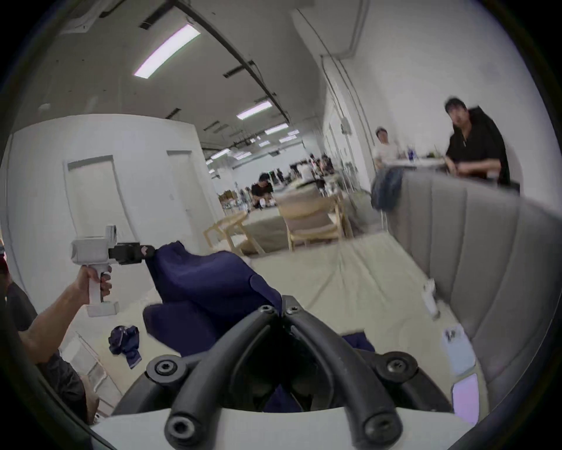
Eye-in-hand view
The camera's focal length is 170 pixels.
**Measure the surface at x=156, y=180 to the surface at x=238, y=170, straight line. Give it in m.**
6.27 m

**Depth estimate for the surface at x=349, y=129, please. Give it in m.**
3.13 m

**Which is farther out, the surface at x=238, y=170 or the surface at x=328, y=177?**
The surface at x=238, y=170

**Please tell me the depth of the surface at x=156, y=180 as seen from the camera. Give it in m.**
2.29 m

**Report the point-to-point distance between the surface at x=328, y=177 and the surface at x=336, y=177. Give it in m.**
0.50 m

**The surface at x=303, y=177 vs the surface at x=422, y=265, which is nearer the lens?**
The surface at x=422, y=265

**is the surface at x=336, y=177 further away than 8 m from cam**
No

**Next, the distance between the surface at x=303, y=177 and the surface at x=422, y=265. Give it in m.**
4.55 m

